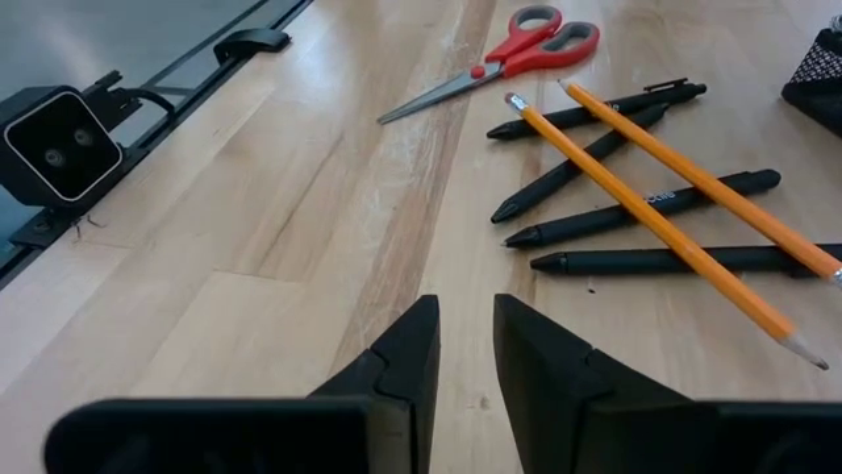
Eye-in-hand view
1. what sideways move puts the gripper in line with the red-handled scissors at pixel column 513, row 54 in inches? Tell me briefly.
About 2.1 in right.
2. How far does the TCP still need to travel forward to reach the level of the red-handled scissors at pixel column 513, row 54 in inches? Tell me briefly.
9.1 in or so.
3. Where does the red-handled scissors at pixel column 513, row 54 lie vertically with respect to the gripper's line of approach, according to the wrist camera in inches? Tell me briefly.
Around 2.9 in up, I think.
